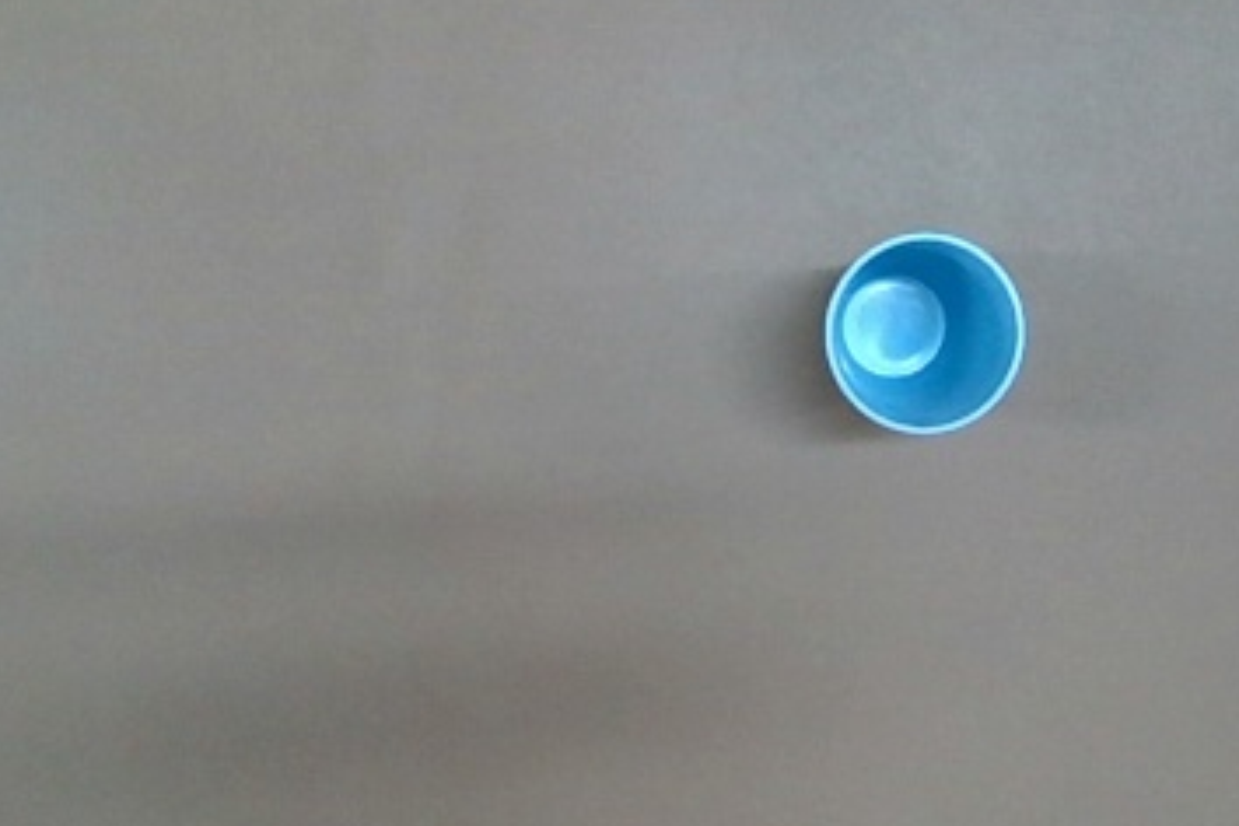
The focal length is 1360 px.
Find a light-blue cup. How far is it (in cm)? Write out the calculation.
Pixel: (922, 320)
Endpoints: (925, 232), (925, 432)
Apparent size = 432 - 232 = 200 px
Physical size: about 8.4 cm
Distance from the camera = focal length * physical size / apparent size = 1360 * 8.4 / 200 = 57.1 cm
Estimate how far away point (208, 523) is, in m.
0.660
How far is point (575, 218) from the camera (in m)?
0.636
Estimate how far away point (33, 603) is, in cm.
66.7
